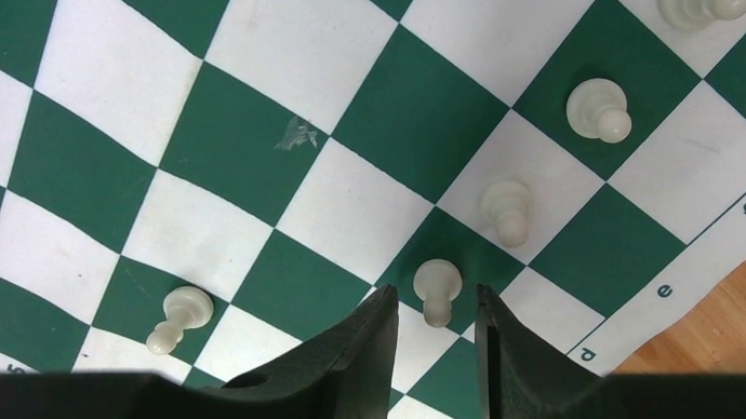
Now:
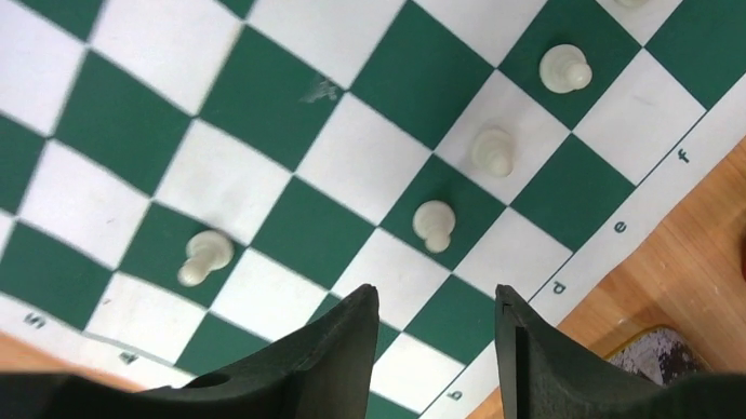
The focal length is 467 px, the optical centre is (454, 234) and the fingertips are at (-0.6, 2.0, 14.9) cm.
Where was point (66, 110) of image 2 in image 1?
[16, 160]
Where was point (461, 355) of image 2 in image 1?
out of view
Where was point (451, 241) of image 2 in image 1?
[455, 306]
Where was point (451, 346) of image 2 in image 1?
[459, 411]
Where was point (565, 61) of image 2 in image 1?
[599, 103]
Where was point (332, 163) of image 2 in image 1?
[318, 217]
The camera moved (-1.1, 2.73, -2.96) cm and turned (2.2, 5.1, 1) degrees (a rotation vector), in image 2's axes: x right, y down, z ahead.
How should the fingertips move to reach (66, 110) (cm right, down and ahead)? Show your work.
In image 1: (16, 160)
Lens distortion: small
Without the rotation = (16, 160) rotated by (-2.2, -5.1, -1) degrees = (-68, 181)
Parallax in x = -68 - 66 = -134 px
Pixels from centre = -68 - 454 = -522 px
Depth = (focal length × move right - pixels from centre × move ahead) / parallax = (467 × (-1.1) - (-522) × (-2.96)) / (-134) = (-513.7 - 1545.12) / (-134) = -2058.82 / (-134) = 15.4 cm
Right of the camera ≈ -13.0 cm
Down from the camera ≈ -4.2 cm
From the fingertips = (right, down, depth) - fingertips = (-13.0, -4.2, 15.4) - (-0.6, 2.0, 14.9) = (-12.4, -6.2, 0.5) cm
Between the fingers? no
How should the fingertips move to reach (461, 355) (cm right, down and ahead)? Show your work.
In image 1: out of view, so can't triangulate
Estimated depth ≈ 21.7 cm
Right of the camera = (x - centre x) × depth / focal length = (461 - 454) × 21.7 / 467 = 0.3 cm
Down from the camera = (y - centre y) × depth / focal length = (355 - 234) × 21.7 / 467 = 5.6 cm
From the fingertips = (right, down, depth) - fingertips = (0.3, 5.6, 21.7) - (-0.6, 2.0, 14.9) = (0.9, 3.6, 6.8) cm
Between the fingers? no
